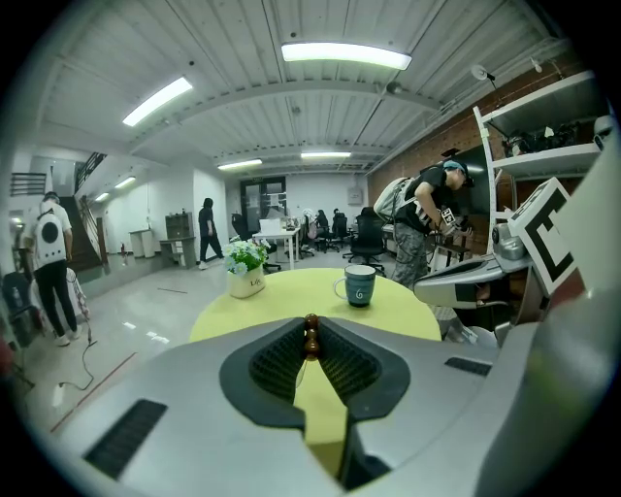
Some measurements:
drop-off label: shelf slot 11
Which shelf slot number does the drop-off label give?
The label gives shelf slot 11.
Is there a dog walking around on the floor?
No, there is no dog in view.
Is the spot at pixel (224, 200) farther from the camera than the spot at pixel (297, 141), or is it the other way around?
spot at pixel (224, 200)
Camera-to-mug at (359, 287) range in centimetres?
33.4
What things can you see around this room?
I can see a yellow table, a mug, a potted plant with flowers, office chairs, desks, shelves, a staircase, ceiling lights and several people.
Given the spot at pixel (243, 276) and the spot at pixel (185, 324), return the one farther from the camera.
spot at pixel (185, 324)
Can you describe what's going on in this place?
This is a wide fisheye view of a bright indoor workspace with a ribbed white ceiling and long lights. Gripper jaws reach over a round yellow table, while a few people stand or move around the room. Office chairs and desks fill the back, and a brick wall and white shelves are on the right.
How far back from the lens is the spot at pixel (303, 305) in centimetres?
38.3
